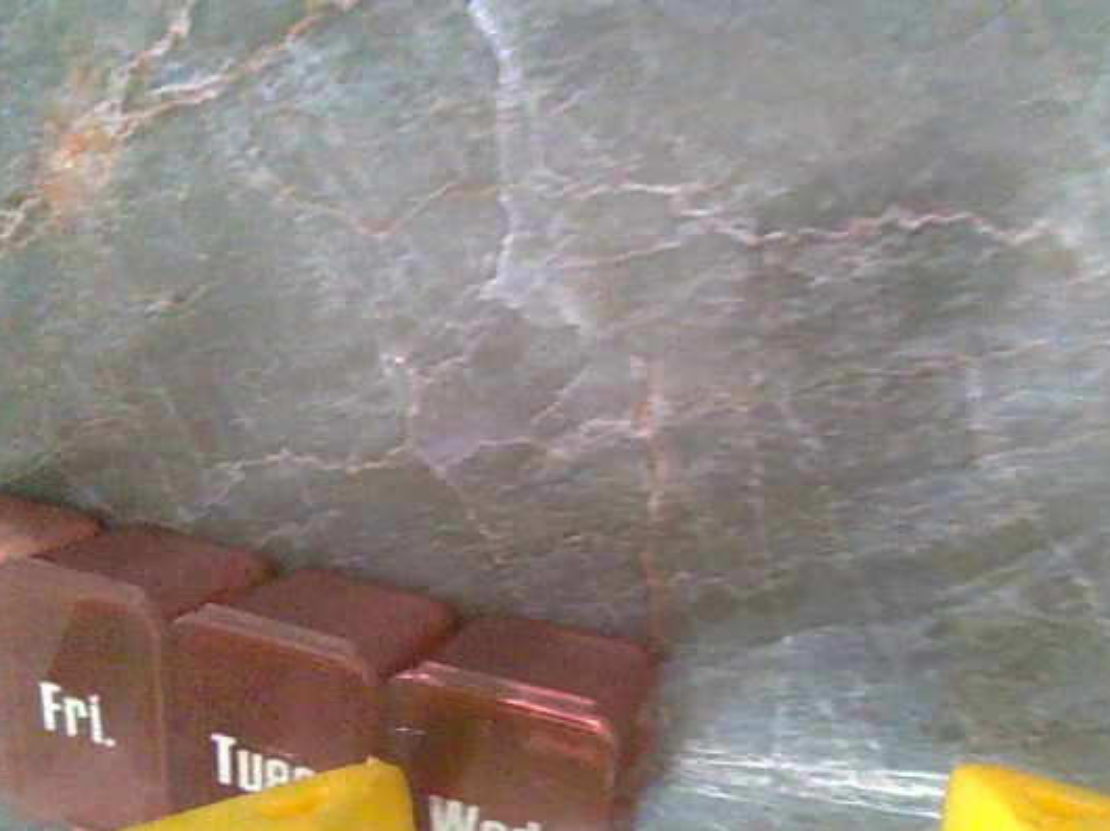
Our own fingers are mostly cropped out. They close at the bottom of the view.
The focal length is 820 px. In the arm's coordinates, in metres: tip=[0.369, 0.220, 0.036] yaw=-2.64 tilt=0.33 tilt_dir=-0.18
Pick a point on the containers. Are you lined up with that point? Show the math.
Containers: pixel (499, 777)
Spot straight below the gripper: (708, 727)
Offset right in the picture: about -0.019 m
Offset up in the picture: about 0.003 m
Picture right, in the arm's axes = (cos(yaw), sin(yaw)) = (cos(-2.64), sin(-2.64)) = (-0.877, -0.481)
Picture up, in the arm's axes = (-sin(yaw), cos(yaw)) = (0.481, -0.877)
Move = offset right * picture right + offset up * picture up = -0.019 * (-0.877, -0.481) + 0.003 * (0.481, -0.877) = (0.018, 0.007) m
Goal = tip + move = (0.369, 0.220) + (0.018, 0.007) = (0.387, 0.227) m
Distance to move = sqrt(0.018^2 + 0.007^2) = 0.019 m
Lined up (within 0.02 m)? 0.019 < 0.02, so yes
